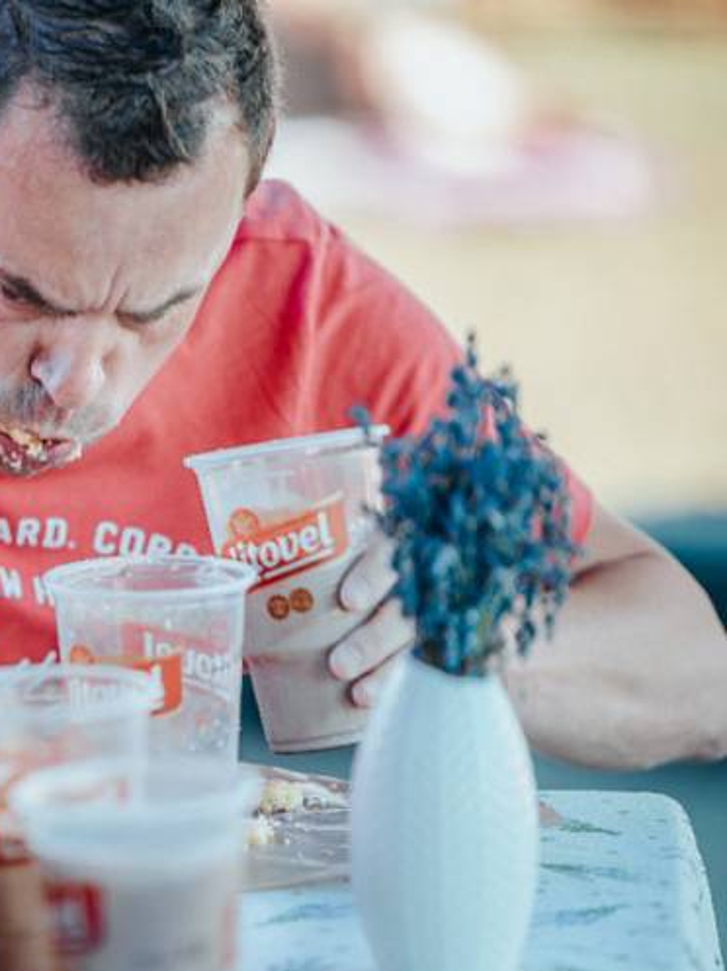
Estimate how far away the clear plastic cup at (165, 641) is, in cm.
175.1
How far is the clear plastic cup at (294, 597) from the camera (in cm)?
181.7
